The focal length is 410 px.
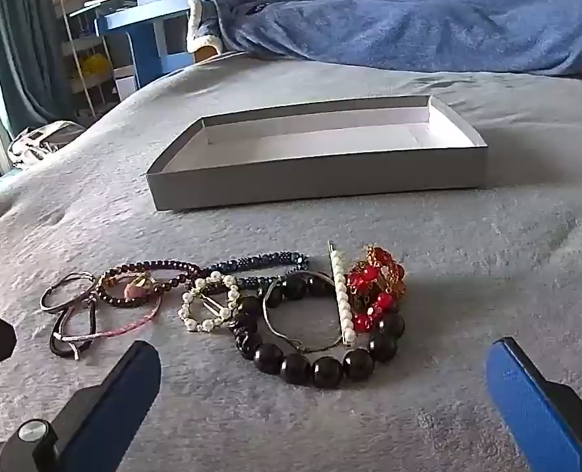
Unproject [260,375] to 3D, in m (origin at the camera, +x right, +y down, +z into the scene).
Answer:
(-0.015, 0.066, 0.184)

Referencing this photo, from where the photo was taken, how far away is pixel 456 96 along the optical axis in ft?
1.944

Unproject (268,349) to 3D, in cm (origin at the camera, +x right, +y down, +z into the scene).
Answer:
(-1.1, 5.3, 18.7)

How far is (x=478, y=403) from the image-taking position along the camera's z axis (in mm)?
150

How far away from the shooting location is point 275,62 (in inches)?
41.31

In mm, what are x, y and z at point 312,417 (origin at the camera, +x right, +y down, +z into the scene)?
(8, 76, 159)

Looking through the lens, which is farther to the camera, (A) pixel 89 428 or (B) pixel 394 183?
(B) pixel 394 183

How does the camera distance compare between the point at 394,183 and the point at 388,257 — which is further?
the point at 394,183

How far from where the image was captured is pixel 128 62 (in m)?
2.019

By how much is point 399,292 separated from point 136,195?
0.299 m

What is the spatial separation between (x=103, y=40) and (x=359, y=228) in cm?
238.6

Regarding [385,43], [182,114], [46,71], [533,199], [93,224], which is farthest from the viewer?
[46,71]

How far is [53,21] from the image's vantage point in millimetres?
1699

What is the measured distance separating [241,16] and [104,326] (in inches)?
44.48

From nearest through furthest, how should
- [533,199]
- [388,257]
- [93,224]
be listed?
1. [388,257]
2. [533,199]
3. [93,224]

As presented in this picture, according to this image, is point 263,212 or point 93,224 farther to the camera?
point 93,224

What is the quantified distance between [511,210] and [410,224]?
3.37 inches

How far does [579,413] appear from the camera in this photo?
6.2 centimetres

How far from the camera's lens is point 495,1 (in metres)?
0.863

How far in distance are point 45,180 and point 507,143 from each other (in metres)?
0.574

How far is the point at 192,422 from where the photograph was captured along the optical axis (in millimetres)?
161

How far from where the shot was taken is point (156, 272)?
0.275 m

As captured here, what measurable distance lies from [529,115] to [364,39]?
60.8cm
